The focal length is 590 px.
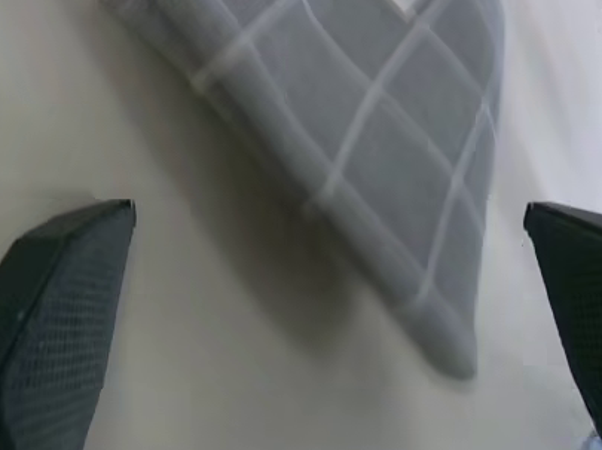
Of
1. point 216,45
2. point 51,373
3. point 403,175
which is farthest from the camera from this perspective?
point 403,175

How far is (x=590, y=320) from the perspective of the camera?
0.084 m

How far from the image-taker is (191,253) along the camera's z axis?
4.48 inches

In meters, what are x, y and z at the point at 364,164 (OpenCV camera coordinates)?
(0.013, -0.013, 0.122)

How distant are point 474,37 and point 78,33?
0.129m

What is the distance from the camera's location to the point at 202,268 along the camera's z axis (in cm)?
11.5

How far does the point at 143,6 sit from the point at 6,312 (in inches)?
2.20

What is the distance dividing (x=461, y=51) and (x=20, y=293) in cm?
15.0

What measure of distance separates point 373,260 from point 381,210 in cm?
1.1

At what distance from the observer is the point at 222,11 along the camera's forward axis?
0.320 feet

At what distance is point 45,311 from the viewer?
0.067 m

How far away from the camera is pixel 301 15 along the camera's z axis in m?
0.116

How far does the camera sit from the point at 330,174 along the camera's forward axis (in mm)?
111

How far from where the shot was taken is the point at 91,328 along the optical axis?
0.081m

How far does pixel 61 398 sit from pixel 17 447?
1.1 centimetres

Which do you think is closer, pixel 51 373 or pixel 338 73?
pixel 51 373

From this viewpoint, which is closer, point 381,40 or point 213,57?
point 213,57

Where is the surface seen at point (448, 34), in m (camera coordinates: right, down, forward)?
(0.044, -0.057, 0.171)

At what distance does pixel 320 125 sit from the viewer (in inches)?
4.41

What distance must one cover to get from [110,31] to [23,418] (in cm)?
7.2

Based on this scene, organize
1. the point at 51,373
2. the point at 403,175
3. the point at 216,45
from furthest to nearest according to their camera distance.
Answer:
1. the point at 403,175
2. the point at 216,45
3. the point at 51,373

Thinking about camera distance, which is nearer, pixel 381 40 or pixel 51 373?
pixel 51 373

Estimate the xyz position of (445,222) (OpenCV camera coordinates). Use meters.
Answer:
(0.035, -0.001, 0.146)
